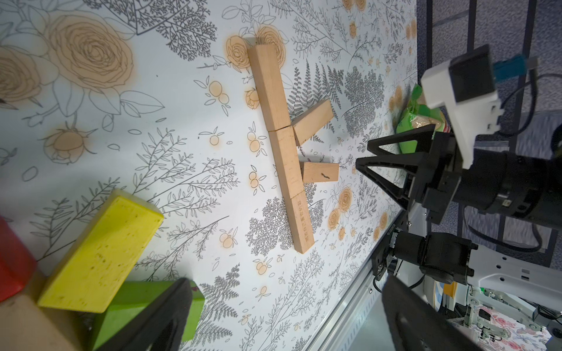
> Does the tan block near (266, 72) fit in 16 millimeters of space side to side? Return a boolean.
false
> Compare the depth of the green block near (135, 295) and the tan block near (266, 72). Which is farther?
tan block
